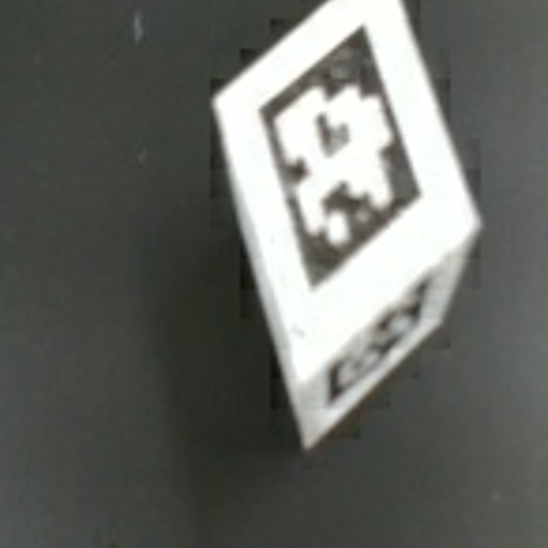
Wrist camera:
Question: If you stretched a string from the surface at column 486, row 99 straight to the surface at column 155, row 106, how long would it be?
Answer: Around 71 millimetres.

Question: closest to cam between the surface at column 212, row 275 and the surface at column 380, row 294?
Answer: The surface at column 380, row 294.

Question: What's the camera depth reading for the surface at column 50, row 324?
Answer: Around 123 millimetres.

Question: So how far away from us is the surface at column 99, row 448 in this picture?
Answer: Around 117 millimetres.

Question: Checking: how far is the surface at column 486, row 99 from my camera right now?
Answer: Around 124 millimetres.

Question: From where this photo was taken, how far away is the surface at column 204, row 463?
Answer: Around 114 millimetres.

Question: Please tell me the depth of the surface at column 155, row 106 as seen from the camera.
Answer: Around 130 millimetres.

